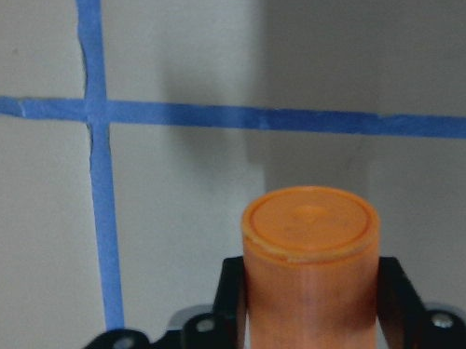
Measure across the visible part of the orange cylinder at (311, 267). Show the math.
Actual size ≈ 4.1 cm
Opposite edges: (245, 267), (377, 267)
Size in pixels = 377 - 245 = 132 px
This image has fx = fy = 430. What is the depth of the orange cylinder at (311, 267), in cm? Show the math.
Depth = focal length · actual size / size in pixels = 430 · 4.1 / 132 = 13.4 cm
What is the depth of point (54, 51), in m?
0.176
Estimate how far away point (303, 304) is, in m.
0.126
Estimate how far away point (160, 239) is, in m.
0.205
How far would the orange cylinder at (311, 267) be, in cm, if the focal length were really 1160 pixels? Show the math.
Depth = focal length · actual size / size in pixels = 1160 · 4.1 / 132 = 36.0 cm
